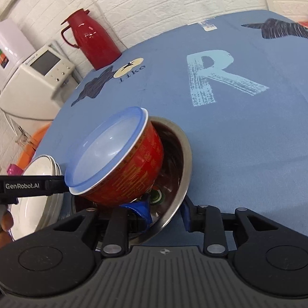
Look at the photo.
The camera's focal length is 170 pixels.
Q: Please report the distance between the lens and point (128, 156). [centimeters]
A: 10.6 cm or so.
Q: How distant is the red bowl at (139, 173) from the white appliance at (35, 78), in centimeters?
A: It's about 77.3 cm.
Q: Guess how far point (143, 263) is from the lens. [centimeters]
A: That's 5.0 cm.
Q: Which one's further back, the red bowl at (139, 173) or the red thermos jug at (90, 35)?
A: Probably the red thermos jug.
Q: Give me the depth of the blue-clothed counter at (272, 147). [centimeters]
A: Somewhere near 15.3 cm.
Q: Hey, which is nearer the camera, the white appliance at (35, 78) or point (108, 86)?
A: I'd say point (108, 86).
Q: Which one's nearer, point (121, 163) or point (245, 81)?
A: Looks like point (121, 163).
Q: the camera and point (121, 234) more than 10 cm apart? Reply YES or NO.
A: NO
